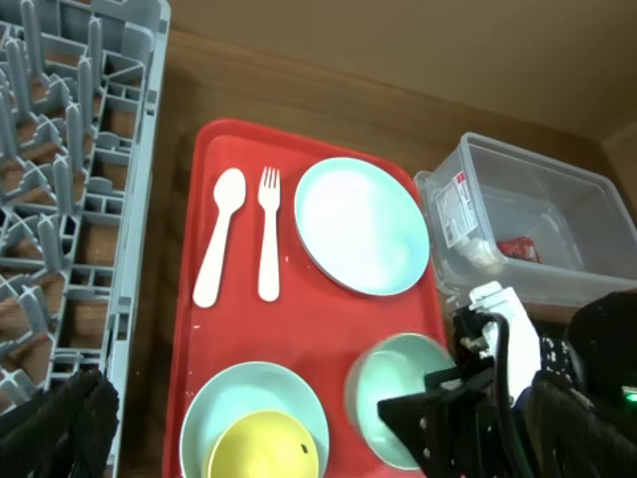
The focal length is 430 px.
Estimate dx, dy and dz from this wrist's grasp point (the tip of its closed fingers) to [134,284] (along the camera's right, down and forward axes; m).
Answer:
(-0.123, -0.003, 0.192)

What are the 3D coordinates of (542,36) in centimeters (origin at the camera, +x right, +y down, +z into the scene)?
(33.9, -30.7, 64.4)

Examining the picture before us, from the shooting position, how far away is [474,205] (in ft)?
1.63

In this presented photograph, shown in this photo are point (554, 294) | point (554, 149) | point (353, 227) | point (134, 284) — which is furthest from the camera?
point (554, 149)

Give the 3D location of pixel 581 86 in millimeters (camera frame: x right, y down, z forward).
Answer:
(470, -272, 758)

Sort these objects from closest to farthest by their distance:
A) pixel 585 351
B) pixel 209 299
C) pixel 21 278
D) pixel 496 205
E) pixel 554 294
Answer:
pixel 585 351 → pixel 21 278 → pixel 209 299 → pixel 554 294 → pixel 496 205

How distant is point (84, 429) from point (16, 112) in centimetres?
41.4

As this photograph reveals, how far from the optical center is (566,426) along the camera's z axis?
7.9cm

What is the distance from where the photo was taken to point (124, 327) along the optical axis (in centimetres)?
29.2

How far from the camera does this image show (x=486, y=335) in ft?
0.92

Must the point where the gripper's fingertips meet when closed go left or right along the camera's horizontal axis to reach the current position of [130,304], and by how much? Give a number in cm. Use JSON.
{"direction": "left", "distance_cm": 12.7}

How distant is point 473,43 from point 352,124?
0.744 ft

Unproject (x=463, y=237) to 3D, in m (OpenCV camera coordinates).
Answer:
(0.174, -0.002, 0.512)

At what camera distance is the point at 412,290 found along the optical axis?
52.0 cm

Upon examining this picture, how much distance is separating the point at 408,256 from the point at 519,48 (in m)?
0.40

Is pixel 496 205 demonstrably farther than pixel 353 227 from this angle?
Yes

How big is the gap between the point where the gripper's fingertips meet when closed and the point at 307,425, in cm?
29.8

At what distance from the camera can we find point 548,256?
2.188 feet

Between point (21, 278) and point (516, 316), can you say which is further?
point (21, 278)

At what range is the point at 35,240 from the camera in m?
0.35

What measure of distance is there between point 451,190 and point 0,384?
48.7cm

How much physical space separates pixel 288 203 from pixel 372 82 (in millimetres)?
298

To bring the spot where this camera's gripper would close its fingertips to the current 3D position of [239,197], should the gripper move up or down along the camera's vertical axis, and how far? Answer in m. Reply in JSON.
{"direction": "up", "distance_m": 0.079}

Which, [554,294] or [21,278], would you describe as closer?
[21,278]

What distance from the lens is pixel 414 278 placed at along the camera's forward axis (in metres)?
0.51

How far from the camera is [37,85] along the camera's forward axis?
1.387 feet

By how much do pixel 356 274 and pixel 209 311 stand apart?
17.2 cm
